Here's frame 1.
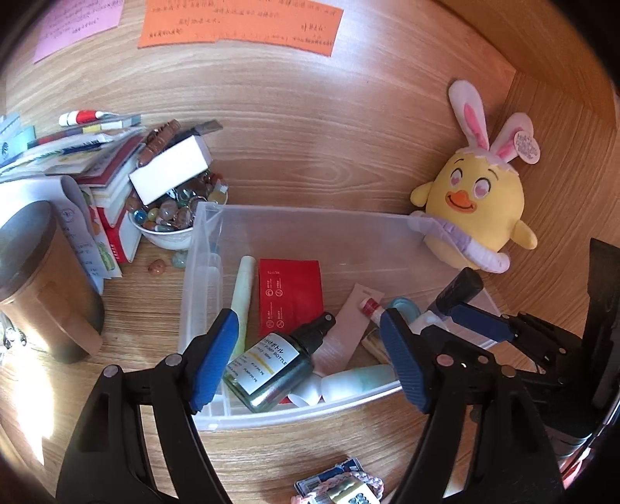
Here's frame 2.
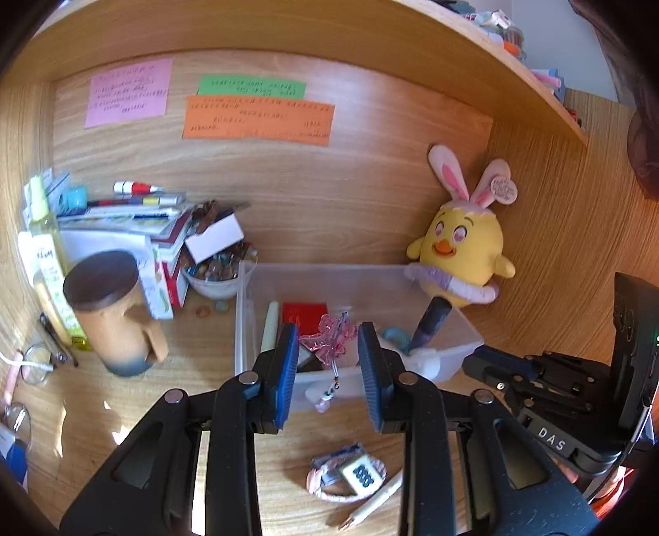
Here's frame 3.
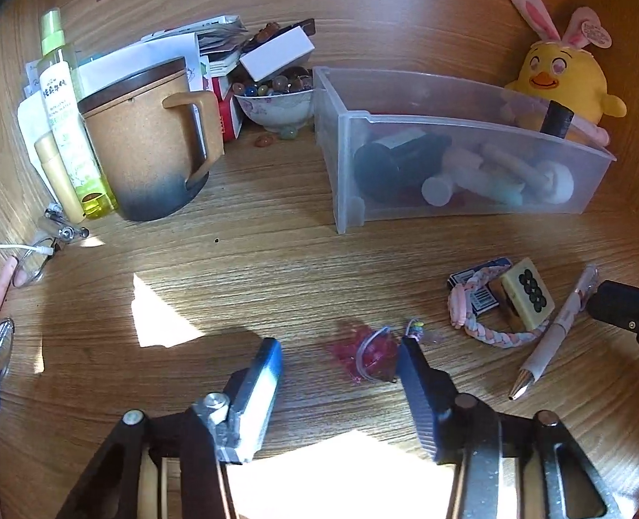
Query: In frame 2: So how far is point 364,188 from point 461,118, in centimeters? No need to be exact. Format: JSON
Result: {"estimate_cm": 23}
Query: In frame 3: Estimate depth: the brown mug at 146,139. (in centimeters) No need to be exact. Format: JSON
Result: {"estimate_cm": 16}
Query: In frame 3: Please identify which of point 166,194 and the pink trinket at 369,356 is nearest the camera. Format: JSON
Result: {"estimate": "pink trinket at 369,356"}
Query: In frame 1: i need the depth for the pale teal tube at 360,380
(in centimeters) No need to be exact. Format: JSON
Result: {"estimate_cm": 14}
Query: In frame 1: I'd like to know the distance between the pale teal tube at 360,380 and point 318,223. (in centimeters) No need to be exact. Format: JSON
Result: {"estimate_cm": 14}
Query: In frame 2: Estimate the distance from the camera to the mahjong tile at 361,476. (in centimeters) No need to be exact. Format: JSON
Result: {"estimate_cm": 15}
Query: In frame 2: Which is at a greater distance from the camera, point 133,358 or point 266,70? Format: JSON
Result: {"estimate": "point 266,70"}
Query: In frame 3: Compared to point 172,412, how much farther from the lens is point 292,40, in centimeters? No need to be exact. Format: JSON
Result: {"estimate_cm": 13}
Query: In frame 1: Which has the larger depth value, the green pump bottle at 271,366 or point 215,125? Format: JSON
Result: {"estimate": "point 215,125"}
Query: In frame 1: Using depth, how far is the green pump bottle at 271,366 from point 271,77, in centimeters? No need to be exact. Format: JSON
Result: {"estimate_cm": 26}
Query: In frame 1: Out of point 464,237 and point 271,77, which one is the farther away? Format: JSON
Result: {"estimate": "point 464,237"}
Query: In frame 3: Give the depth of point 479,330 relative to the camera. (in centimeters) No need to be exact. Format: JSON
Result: {"estimate_cm": 12}
